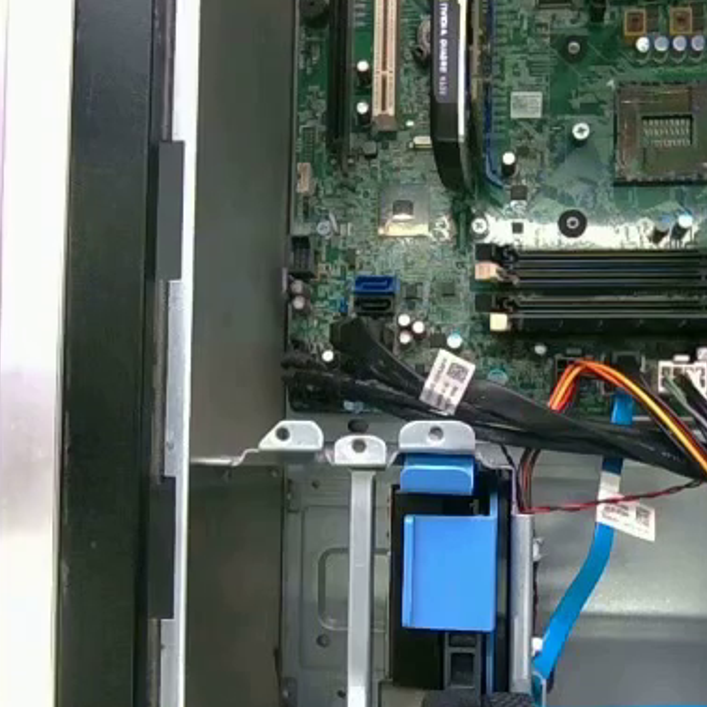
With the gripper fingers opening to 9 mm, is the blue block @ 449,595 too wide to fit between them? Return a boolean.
true
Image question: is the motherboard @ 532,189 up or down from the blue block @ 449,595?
up
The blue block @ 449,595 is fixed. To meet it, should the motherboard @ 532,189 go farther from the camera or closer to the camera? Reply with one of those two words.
closer
